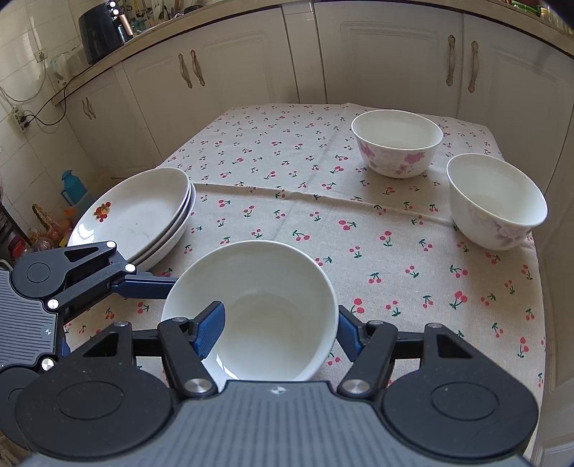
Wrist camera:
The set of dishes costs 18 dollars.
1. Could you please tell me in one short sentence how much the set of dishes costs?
The set of dishes costs 18 dollars.
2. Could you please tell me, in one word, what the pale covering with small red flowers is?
Tablecloth.
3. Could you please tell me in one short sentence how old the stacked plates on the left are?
I'm sorry, but I can't tell how old the plates are from a photo.
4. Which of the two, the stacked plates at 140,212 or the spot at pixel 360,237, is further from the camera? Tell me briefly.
The stacked plates at 140,212 lies farther out.
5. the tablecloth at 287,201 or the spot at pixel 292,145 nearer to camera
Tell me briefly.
the tablecloth at 287,201
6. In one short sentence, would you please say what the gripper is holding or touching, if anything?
The gripper's fingers appear to be touching a white bowl between them.
